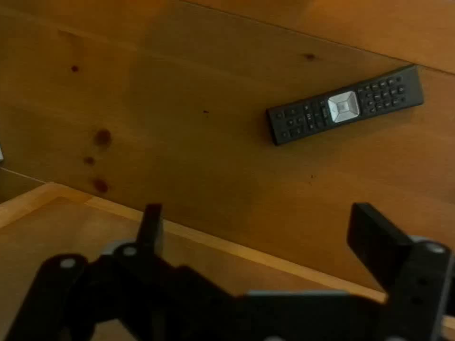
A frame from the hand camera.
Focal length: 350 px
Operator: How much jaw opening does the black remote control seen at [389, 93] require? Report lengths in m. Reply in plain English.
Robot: I'd estimate 0.046 m.
